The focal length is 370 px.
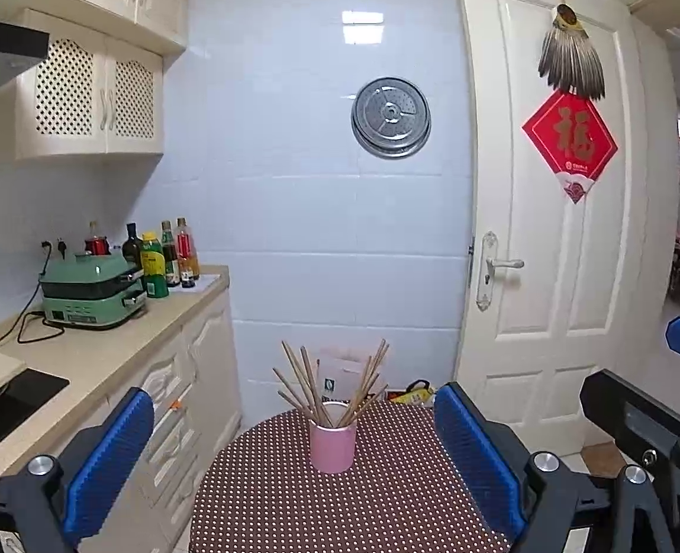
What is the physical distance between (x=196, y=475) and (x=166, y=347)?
54.2cm

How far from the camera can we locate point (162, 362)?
3.059 feet

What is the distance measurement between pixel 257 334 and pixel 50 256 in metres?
0.90

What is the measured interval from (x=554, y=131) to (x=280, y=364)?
1.39 m

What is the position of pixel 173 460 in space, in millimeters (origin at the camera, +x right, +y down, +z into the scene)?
(-513, 584, 959)

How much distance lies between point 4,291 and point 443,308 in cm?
159.4

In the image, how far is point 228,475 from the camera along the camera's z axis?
1.807 ft

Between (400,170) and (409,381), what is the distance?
0.85m

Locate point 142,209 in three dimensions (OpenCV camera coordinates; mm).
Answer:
(-833, -293, 1375)

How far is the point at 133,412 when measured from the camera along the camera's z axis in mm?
89

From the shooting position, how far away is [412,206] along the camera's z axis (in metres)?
1.29

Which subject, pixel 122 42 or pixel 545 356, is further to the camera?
pixel 545 356

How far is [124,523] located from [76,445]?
0.98m

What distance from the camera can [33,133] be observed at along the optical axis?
631 millimetres

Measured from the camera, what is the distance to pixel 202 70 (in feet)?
3.92

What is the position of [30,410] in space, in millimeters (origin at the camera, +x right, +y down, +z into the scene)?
(-625, 275, 508)

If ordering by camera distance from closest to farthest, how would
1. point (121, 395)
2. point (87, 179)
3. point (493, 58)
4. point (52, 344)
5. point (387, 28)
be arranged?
point (121, 395), point (52, 344), point (493, 58), point (387, 28), point (87, 179)

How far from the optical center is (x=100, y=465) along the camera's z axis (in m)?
0.07

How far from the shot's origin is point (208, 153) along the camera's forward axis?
129.4cm

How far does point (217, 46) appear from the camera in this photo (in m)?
1.16

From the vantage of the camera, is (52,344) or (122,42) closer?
(52,344)

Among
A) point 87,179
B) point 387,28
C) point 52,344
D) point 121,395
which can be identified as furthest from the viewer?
point 87,179

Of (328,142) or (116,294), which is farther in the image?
(328,142)
